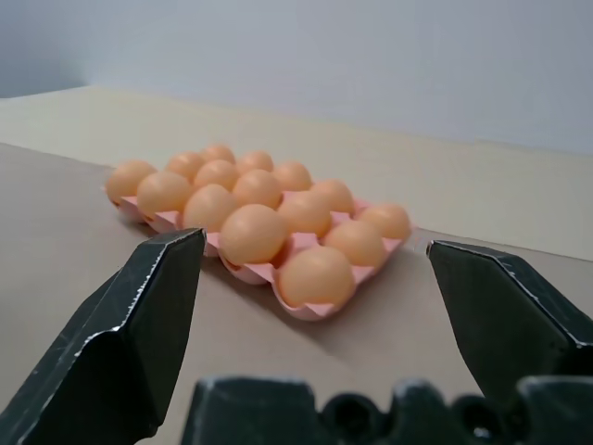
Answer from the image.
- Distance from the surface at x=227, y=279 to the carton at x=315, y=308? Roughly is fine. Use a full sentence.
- The distance separating the carton at x=315, y=308 and the surface at x=227, y=279 is roughly 0.08 m.
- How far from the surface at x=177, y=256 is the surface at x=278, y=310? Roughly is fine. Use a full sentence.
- The distance separating the surface at x=278, y=310 and the surface at x=177, y=256 is roughly 0.16 m.
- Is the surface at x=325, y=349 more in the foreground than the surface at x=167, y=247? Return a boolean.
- False
